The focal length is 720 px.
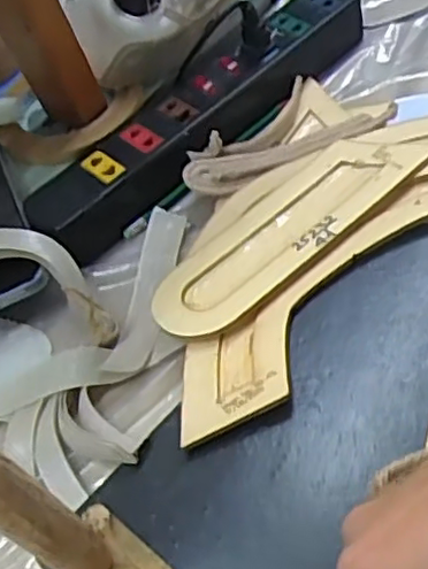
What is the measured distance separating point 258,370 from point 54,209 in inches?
7.54

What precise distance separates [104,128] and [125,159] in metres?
0.035

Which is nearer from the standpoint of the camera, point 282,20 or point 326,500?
point 326,500

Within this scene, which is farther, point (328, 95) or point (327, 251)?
point (328, 95)

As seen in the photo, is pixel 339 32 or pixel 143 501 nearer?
pixel 143 501

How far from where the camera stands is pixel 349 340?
398 mm

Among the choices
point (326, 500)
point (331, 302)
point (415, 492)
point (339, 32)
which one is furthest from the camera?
point (339, 32)

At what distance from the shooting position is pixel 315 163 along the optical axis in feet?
1.607

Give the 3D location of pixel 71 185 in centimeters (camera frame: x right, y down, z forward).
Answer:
(-9.4, -6.6, 50.7)

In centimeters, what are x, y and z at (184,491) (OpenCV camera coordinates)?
(-1.5, 10.6, 36.8)

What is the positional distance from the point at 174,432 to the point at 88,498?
56 mm

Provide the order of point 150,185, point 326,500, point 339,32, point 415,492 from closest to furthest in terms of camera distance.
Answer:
point 415,492 → point 326,500 → point 150,185 → point 339,32

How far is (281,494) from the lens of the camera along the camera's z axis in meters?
0.360

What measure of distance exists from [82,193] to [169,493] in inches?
8.64

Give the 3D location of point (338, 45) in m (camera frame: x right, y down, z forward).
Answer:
(0.102, -0.193, 0.584)

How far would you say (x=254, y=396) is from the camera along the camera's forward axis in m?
0.381

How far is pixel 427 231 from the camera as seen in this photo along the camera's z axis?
0.430m

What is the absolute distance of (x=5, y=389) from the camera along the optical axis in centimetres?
44.7

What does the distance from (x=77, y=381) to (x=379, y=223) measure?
202 mm

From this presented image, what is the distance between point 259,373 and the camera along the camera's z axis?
0.389 m

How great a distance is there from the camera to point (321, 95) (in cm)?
54.9

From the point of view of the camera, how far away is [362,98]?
1.765 ft
